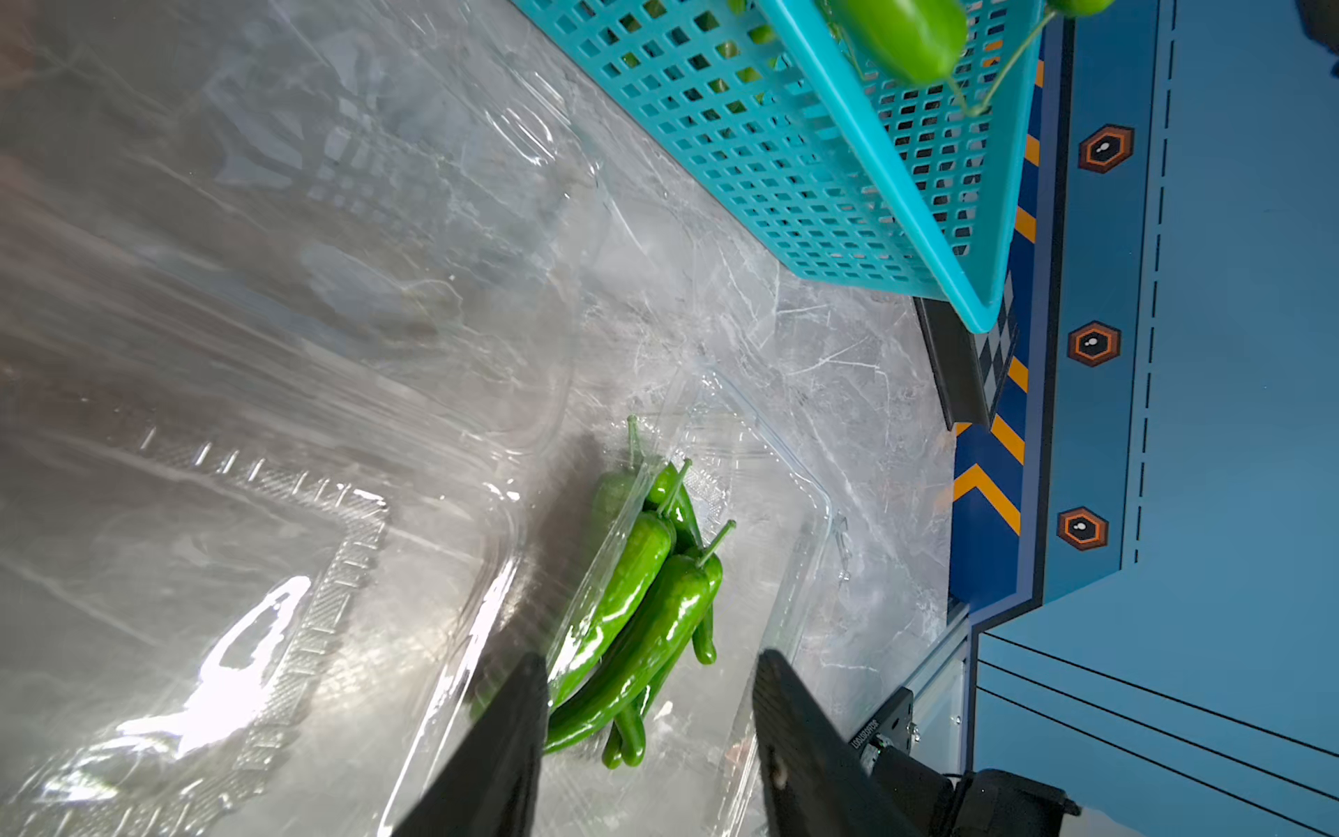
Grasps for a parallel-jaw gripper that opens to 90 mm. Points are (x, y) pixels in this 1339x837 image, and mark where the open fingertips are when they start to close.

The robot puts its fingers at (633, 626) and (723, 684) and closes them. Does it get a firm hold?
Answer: No

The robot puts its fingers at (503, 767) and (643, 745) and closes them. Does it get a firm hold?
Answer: No

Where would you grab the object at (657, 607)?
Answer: [[527, 647], [651, 713]]

